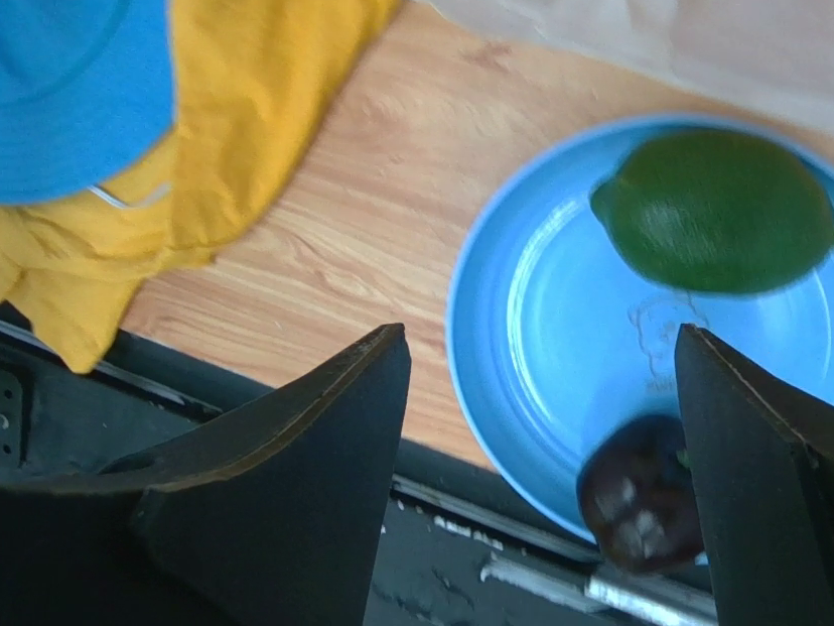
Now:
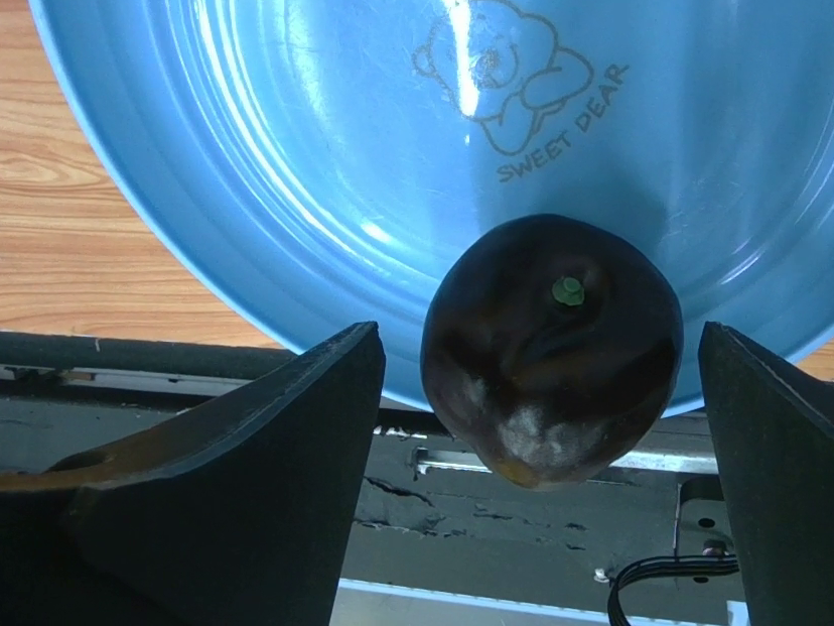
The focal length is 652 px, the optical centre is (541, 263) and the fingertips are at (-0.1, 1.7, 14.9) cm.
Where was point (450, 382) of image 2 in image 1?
[610, 484]
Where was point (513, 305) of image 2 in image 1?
[656, 455]
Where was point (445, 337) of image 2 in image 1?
[612, 461]
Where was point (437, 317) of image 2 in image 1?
[606, 450]
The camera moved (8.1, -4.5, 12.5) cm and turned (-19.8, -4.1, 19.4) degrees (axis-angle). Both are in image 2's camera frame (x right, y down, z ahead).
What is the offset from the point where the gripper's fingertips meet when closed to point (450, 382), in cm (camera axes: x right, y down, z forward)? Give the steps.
Same point in image 1: (610, 484)
Lens distortion: small
Without the rotation = (610, 484) rotated by (19.8, 4.1, -19.4) degrees = (683, 215)
Disparity in x = 683 - 450 = 233 px
Pixels from centre = 683 - 541 = 142 px
Depth = (focal length × move right - pixels from centre × move ahead) / disparity = (652 × 8.1 - 142 × 12.5) / 233 = (5281.2 - 1775) / 233 = 3506.2 / 233 = 15.0 cm
Right of the camera = (x - centre x) × depth / focal length = (450 - 541) × 15.0 / 652 = -2.1 cm
Down from the camera = (y - centre y) × depth / focal length = (382 - 263) × 15.0 / 652 = 2.7 cm
Offset = (right, down, depth) - fingertips = (-2.1, 2.7, 15.0) - (-0.1, 1.7, 14.9) = (-2.0, 1.0, 0.1) cm
Between the fingers? maybe
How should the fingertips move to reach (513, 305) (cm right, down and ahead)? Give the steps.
Same point in image 1: (656, 455)
Lens distortion: small
Without the rotation = (656, 455) rotated by (19.8, 4.1, -19.4) degrees = (719, 174)
Disparity in x = 719 - 513 = 206 px
Pixels from centre = 719 - 541 = 178 px
Depth = (focal length × move right - pixels from centre × move ahead) / disparity = (652 × 8.1 - 178 × 12.5) / 206 = (5281.2 - 2225) / 206 = 3056.2 / 206 = 14.8 cm
Right of the camera = (x - centre x) × depth / focal length = (513 - 541) × 14.8 / 652 = -0.6 cm
Down from the camera = (y - centre y) × depth / focal length = (305 - 263) × 14.8 / 652 = 1.0 cm
Offset = (right, down, depth) - fingertips = (-0.6, 1.0, 14.8) - (-0.1, 1.7, 14.9) = (-0.5, -0.7, -0.1) cm
Between the fingers? maybe
